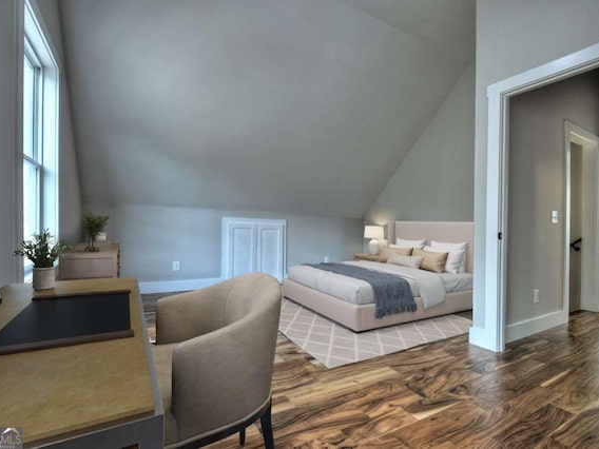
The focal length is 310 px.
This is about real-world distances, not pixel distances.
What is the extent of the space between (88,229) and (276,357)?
2.38 m

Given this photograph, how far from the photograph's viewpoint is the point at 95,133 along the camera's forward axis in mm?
3508

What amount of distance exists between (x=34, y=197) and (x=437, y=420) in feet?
10.2

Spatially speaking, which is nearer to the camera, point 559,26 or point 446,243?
point 559,26

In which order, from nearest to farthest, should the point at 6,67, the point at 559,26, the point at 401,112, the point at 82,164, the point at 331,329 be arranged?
1. the point at 6,67
2. the point at 559,26
3. the point at 331,329
4. the point at 82,164
5. the point at 401,112

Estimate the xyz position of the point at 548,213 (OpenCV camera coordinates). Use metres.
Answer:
(2.45, -0.11, 3.11)

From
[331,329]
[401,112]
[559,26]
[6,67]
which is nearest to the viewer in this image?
[6,67]

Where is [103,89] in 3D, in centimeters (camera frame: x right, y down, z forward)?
(-201, -139, 315)

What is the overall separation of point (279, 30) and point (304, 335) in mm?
3034

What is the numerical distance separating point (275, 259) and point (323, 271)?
5.76 feet

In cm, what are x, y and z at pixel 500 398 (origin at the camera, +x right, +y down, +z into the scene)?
(123, 107, 192)

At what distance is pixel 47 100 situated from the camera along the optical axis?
8.31 ft

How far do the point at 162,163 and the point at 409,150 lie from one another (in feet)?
12.7

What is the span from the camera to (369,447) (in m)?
1.50

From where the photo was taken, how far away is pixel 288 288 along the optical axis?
13.6 feet

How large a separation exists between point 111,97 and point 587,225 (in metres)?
5.68

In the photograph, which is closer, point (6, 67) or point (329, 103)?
point (6, 67)

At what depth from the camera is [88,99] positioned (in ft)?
10.5

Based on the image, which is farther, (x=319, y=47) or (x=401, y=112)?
(x=401, y=112)

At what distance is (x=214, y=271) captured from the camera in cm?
497

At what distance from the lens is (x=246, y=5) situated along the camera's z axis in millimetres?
2901

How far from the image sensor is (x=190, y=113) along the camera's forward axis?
357cm

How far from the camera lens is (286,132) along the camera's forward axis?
4.15 m
